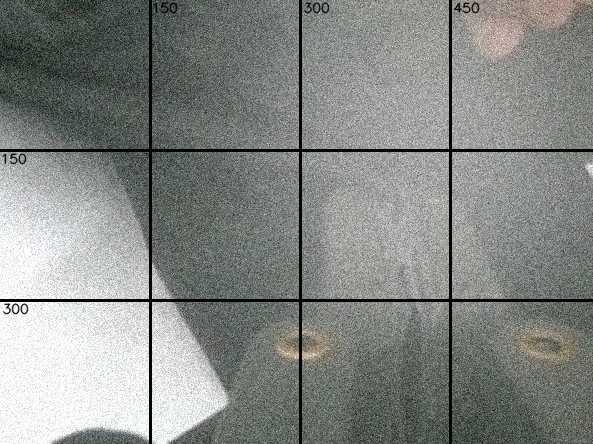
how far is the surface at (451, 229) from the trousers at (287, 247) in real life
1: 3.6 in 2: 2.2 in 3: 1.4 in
2: 2.2 in
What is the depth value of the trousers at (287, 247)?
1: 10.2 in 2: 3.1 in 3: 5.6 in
3: 5.6 in
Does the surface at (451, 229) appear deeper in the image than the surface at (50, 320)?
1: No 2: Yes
1: No
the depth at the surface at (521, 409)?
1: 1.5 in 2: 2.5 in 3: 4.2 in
2: 2.5 in
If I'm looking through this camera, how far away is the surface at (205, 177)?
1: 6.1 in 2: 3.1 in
1: 6.1 in
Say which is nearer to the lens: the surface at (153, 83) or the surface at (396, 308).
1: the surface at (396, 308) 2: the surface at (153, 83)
1: the surface at (396, 308)
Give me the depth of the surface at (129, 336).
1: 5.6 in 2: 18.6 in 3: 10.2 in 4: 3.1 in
1: 5.6 in
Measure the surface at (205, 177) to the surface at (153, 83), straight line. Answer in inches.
1.0 in
